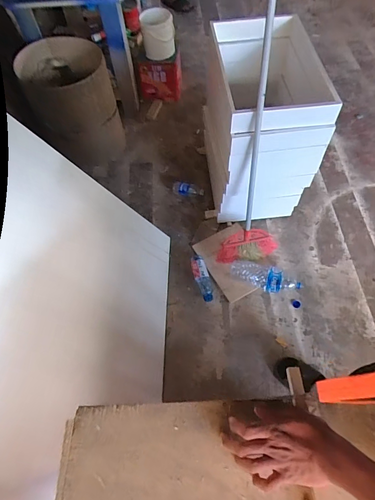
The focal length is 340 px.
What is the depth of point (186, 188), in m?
1.70
